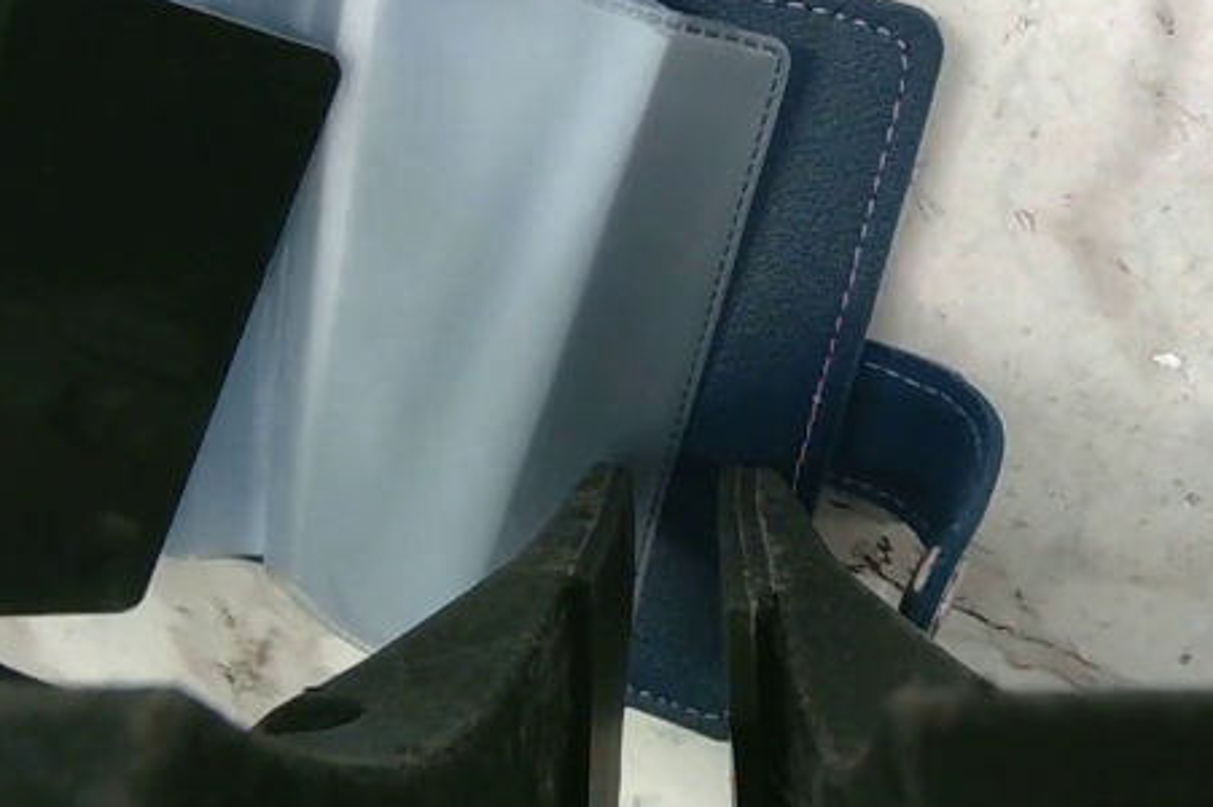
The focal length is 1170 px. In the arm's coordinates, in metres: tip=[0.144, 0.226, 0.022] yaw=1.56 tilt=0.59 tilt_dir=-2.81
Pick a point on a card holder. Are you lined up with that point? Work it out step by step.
Card holder: at (800, 399)
Going straight down, the gripper lands at: (687, 481)
Offset right in the image ≈ 0.015 m
Offset up in the image ≈ 0.012 m
Image right, in the arm's axes = (cos(yaw), sin(yaw)) = (cos(1.56), sin(1.56)) = (0.011, 1.000)
Image up, in the arm's axes = (-sin(yaw), cos(yaw)) = (-1.000, 0.011)
Move = offset right × image right + offset up × image up = 0.015 × (0.011, 1.000) + 0.012 × (-1.000, 0.011) = (-0.012, 0.015) m
New position = tip + move = (0.144, 0.226) + (-0.012, 0.015) = (0.132, 0.241) m
Length of the move = √((-0.012)² + 0.015²) = 0.019 m
Lined up (within 0.02 m)? 0.019 < 0.02, so yes
